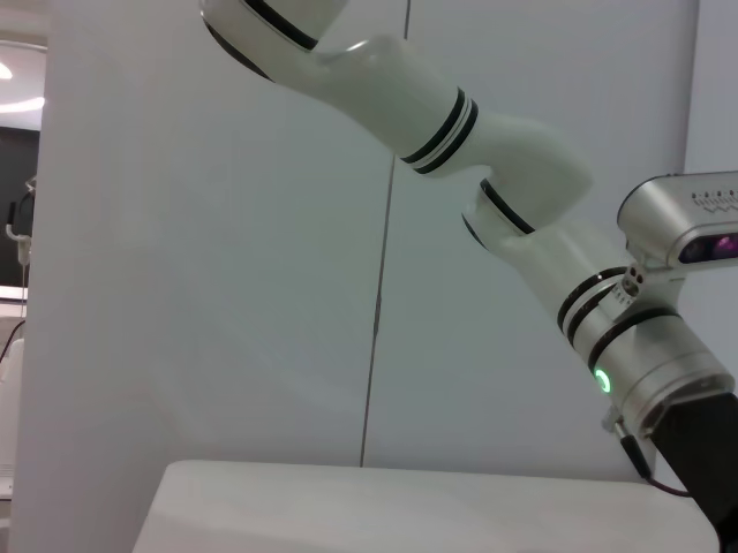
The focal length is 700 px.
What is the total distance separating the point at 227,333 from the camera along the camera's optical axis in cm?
69.0

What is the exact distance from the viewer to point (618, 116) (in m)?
0.79

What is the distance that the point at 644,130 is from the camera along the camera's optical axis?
795 millimetres

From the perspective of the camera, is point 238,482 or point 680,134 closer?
point 238,482

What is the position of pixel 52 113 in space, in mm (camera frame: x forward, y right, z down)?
(645, -297, -151)

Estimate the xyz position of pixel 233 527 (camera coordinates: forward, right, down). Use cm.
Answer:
(51.4, -10.5, 18.2)

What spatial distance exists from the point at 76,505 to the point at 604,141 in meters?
0.66

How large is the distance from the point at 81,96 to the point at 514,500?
0.55 metres

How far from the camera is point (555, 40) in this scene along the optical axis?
76.6 centimetres

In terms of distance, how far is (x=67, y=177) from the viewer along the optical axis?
2.133 ft

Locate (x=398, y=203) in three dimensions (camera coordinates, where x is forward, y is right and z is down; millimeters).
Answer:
(729, 23, -79)

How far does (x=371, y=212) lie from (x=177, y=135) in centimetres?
20.4

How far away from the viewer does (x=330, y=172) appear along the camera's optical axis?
710mm

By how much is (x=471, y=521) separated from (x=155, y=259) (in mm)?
376

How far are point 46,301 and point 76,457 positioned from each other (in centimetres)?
15.0

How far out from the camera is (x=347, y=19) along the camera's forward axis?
71.1 cm

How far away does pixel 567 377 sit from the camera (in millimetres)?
775

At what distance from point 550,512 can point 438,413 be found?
6.01 inches

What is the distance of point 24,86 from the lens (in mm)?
2446
